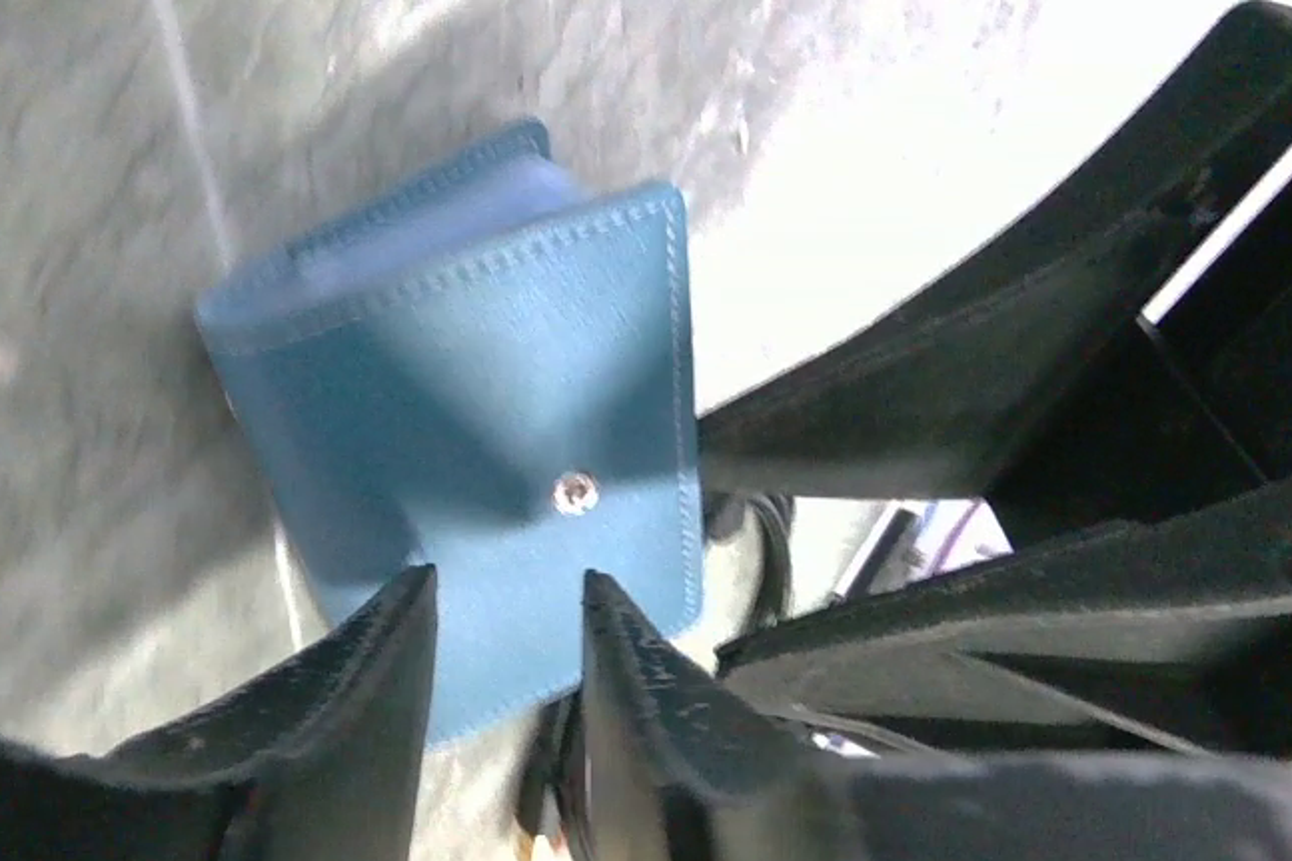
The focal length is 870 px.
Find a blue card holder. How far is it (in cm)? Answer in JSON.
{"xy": [448, 344], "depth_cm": 12.9}
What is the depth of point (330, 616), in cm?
15.6
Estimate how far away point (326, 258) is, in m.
0.13
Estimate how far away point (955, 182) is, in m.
0.38
